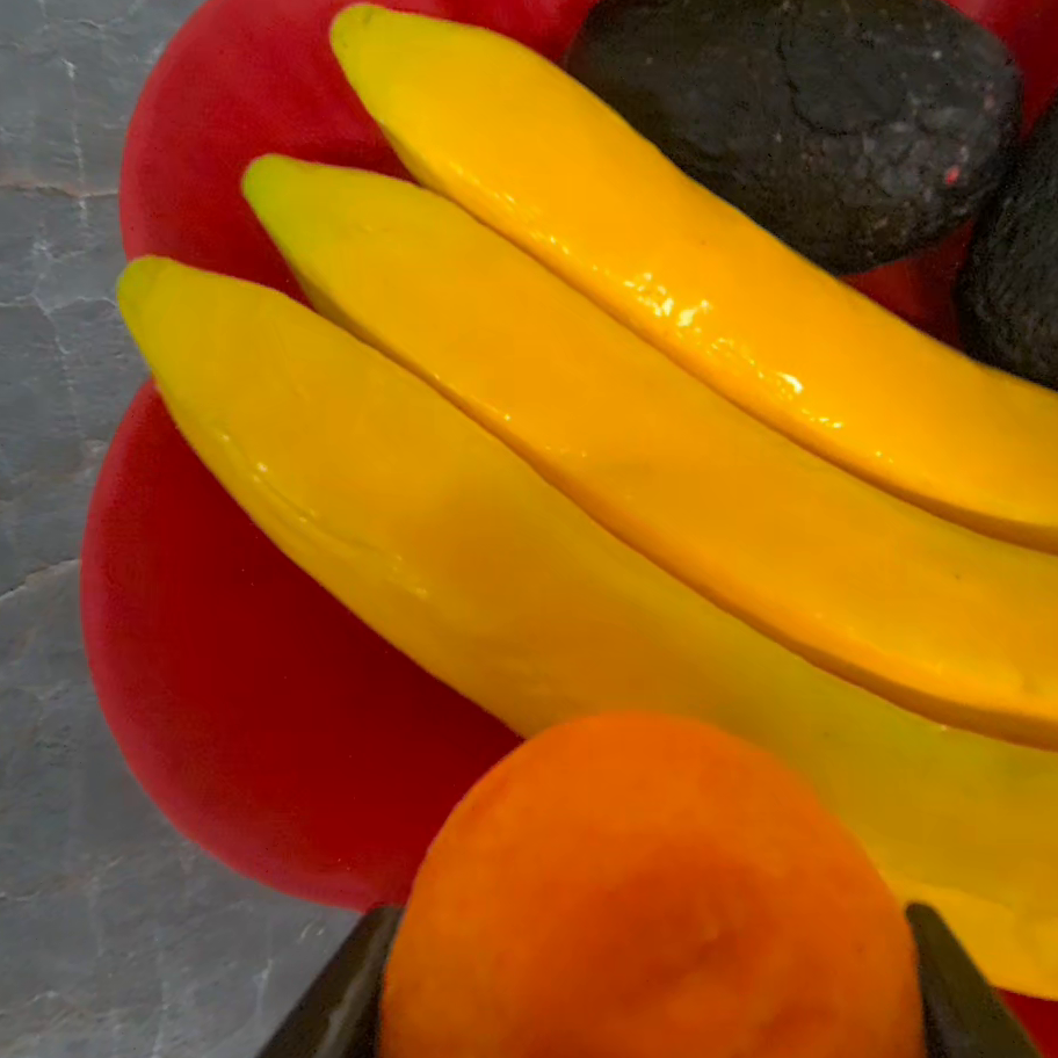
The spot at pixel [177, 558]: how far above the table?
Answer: 48 mm.
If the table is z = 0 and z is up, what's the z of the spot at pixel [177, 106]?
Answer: 52 mm.
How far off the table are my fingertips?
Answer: 69 mm.
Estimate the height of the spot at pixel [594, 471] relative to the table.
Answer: 49 mm.
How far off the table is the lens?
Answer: 172 mm.
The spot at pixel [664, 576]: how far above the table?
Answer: 45 mm.
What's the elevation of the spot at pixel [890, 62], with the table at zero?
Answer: 53 mm.
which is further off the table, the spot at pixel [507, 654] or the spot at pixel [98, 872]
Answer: The spot at pixel [507, 654].
